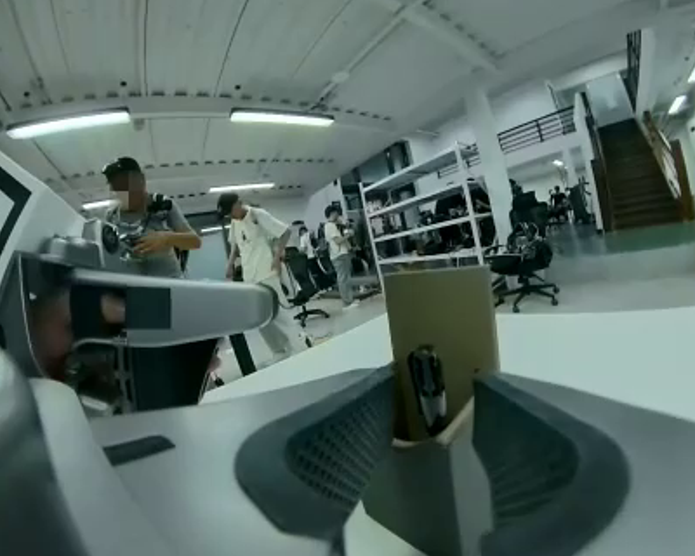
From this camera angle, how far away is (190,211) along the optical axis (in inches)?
219.32

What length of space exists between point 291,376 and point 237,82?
3.03 metres

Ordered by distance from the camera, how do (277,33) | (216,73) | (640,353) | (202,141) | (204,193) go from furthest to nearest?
1. (204,193)
2. (202,141)
3. (216,73)
4. (277,33)
5. (640,353)

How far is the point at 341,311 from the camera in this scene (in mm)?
4256

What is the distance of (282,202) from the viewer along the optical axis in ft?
18.39

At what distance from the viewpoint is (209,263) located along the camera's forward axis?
5824 millimetres

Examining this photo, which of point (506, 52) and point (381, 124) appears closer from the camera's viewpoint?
point (506, 52)

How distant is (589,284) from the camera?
1899 mm

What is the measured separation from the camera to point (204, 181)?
4.90 m

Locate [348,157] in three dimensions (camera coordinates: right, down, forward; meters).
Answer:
(-0.060, -2.144, 4.473)

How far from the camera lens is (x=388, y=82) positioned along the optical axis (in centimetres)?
267.2

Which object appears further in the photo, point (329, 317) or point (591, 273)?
point (329, 317)

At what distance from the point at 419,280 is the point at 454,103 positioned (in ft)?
12.09

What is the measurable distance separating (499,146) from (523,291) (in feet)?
5.66

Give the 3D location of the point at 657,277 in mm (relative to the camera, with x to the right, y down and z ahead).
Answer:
(2761, 103, 1331)

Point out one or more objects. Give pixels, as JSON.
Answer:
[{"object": "pen holder", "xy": [442, 301]}]

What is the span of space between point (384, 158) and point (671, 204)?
522.0 cm

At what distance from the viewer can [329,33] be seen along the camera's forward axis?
180.4 cm
